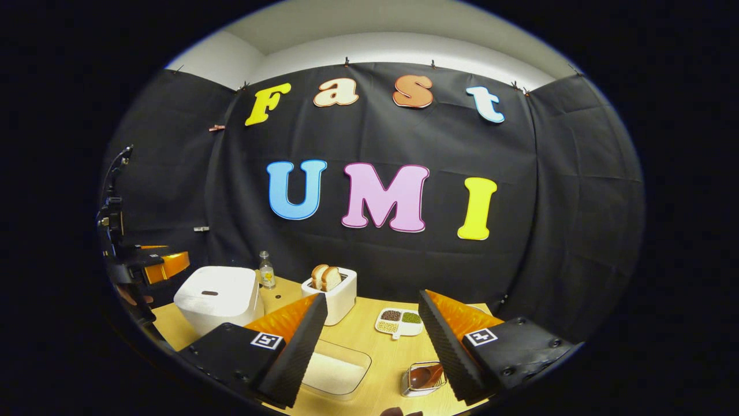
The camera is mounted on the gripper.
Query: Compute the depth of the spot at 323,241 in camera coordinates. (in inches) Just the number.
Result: 32.2
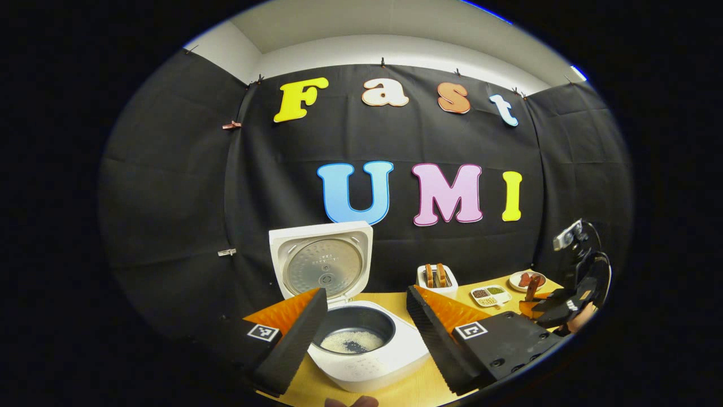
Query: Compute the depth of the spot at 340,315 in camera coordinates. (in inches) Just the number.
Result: 16.0
